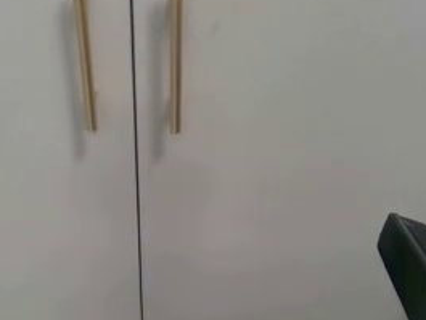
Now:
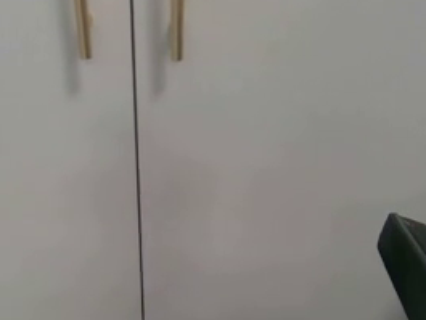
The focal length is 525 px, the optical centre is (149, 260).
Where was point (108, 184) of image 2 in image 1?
[111, 234]
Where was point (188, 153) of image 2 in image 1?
[186, 208]
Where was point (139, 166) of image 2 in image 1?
[139, 219]
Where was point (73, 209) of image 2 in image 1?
[78, 256]
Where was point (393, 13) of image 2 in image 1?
[372, 92]
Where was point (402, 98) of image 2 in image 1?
[382, 163]
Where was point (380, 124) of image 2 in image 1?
[362, 185]
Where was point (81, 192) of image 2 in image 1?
[85, 240]
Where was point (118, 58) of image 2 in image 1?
[121, 127]
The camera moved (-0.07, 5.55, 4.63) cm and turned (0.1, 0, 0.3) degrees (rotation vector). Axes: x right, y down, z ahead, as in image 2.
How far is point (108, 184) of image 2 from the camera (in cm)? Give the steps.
In image 1: (111, 234)
Lens distortion: small
Corrected for the turn = (111, 234) rotated by (-0.1, 0, -0.3) degrees = (111, 235)
Parallax in y = 235 − 184 = 51 px
Pixels from centre = 235 − 260 = -25 px
Depth = (focal length × move down − pixels from centre × move ahead) / parallax = (525 × 5.55 − (-25) × 4.63) / 51 = (2913.75 − (-115.75)) / 51 = 3029.5 / 51 = 59.4 cm
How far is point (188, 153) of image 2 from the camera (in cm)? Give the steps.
In image 1: (186, 208)
Lens distortion: small
Corrected for the turn = (186, 208) rotated by (-0.1, 0, -0.3) degrees = (186, 209)
Parallax in y = 209 − 153 = 56 px
Pixels from centre = 209 − 260 = -51 px
Depth = (focal length × move down − pixels from centre × move ahead) / parallax = (525 × 5.55 − (-51) × 4.63) / 56 = (2913.75 − (-236.13)) / 56 = 3149.88 / 56 = 56.2 cm
